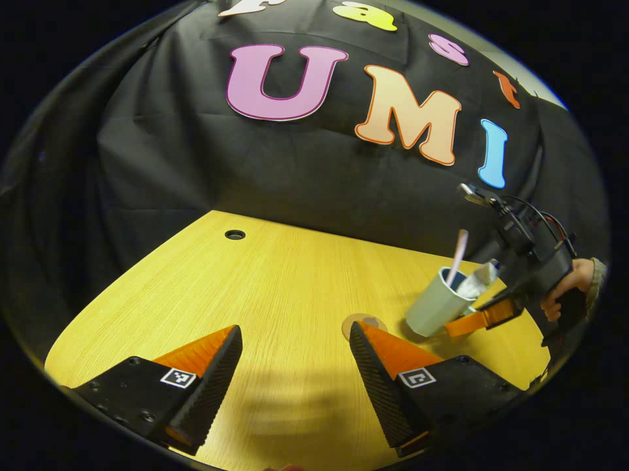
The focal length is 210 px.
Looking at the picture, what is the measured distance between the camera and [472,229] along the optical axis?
1.910 feet

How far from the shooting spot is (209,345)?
99 mm

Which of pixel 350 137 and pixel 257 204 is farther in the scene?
pixel 257 204

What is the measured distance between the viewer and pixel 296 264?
16.74 inches

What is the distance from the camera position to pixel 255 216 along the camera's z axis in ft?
1.916

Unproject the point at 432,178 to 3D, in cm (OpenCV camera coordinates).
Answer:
(34.3, -18.7, 51.9)

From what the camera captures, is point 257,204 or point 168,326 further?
point 257,204

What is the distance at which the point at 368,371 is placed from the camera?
0.307 ft

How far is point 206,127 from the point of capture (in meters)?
0.435

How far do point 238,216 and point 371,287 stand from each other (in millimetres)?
430

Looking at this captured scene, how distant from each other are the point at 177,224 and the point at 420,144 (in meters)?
0.758

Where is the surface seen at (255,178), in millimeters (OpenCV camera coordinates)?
(-156, -173, 526)

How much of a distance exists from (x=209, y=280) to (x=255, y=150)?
0.379 meters

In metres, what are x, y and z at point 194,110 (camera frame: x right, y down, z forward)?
(-0.315, -0.393, 0.400)

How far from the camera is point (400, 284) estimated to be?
430mm

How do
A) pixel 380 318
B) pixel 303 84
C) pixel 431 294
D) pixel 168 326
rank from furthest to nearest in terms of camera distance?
pixel 303 84, pixel 380 318, pixel 431 294, pixel 168 326

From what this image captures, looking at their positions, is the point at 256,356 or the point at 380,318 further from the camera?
the point at 380,318

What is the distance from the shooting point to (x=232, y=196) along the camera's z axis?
21.73 inches

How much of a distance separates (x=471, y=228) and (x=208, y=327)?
79.3cm

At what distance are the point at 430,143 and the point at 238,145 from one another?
526mm

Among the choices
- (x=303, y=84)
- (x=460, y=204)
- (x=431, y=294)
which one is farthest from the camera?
(x=460, y=204)

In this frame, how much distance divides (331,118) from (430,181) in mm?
336

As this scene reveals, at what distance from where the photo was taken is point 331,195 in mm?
550
